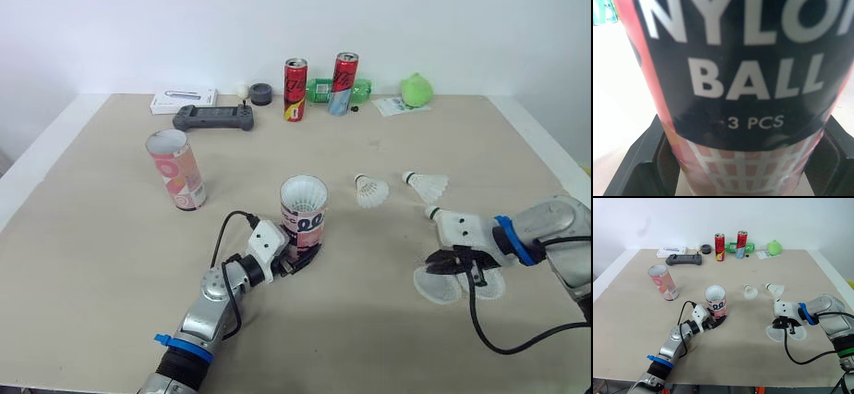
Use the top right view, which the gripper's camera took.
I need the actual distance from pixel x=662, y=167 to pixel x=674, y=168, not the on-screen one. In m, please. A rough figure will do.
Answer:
~0.01 m
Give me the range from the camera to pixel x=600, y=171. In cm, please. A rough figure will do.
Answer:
~9 cm
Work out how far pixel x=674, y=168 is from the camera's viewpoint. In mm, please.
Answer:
~68 mm
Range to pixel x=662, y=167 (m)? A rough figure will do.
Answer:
~0.06 m
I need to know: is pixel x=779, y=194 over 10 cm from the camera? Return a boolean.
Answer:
false
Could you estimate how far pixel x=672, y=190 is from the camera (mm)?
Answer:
~65 mm
